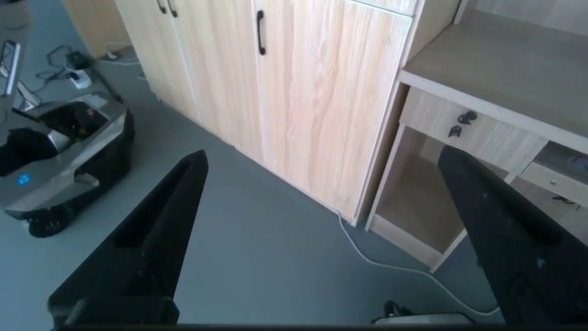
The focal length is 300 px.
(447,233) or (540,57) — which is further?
(447,233)

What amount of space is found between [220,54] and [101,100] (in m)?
0.549

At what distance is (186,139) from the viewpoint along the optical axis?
51.23 inches

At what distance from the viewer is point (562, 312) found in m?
0.072

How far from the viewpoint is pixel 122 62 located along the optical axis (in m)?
1.617

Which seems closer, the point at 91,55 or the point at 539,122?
the point at 539,122

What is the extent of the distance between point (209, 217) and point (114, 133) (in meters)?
0.447

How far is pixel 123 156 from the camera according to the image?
113.3cm

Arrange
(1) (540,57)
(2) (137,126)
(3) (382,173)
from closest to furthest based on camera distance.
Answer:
(1) (540,57) < (3) (382,173) < (2) (137,126)

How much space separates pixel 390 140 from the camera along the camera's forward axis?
0.810 m

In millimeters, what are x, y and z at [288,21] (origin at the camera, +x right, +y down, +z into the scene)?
(-11, -353, 727)

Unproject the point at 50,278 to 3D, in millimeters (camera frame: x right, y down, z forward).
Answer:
(-731, 327, 918)

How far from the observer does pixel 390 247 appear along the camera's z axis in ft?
3.448

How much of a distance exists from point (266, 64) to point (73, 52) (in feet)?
4.442

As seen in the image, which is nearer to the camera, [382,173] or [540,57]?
[540,57]

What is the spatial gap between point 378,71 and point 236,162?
0.729 metres

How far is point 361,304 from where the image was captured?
925 millimetres

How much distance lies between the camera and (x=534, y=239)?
82 millimetres

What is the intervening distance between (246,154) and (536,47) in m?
0.926

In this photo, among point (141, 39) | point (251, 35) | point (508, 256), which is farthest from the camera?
point (141, 39)

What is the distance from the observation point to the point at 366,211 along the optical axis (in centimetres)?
104.6

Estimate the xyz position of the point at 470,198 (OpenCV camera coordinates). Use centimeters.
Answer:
(6.3, 1.0, 10.9)

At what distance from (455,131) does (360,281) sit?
567 mm
